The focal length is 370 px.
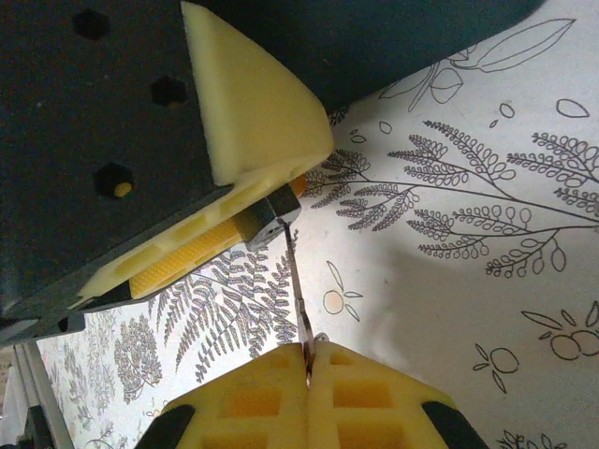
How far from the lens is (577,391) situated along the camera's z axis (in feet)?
0.240

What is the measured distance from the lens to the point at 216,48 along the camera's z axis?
0.062 meters

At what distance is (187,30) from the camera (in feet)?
0.199

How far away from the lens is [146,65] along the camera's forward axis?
58 millimetres

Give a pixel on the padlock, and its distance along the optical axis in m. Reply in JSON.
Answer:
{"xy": [267, 221], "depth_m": 0.090}

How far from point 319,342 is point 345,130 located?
2.82 inches

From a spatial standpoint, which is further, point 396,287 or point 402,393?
point 396,287

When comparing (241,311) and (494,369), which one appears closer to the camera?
(494,369)

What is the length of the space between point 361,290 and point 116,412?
21.9cm

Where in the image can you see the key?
(296,290)

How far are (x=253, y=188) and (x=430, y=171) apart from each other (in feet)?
0.178

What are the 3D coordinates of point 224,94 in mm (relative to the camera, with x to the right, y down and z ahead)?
(-13, -22, 61)

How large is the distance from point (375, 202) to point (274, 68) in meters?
0.053

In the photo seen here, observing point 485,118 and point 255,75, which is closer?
point 255,75

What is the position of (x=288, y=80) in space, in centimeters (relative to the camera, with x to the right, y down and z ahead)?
(-0.3, -3.2, 8.2)

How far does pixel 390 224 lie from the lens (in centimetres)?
10.8

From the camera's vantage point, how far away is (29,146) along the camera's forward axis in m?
0.054

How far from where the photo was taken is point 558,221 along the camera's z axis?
7.8 centimetres

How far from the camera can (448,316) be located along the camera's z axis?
93mm
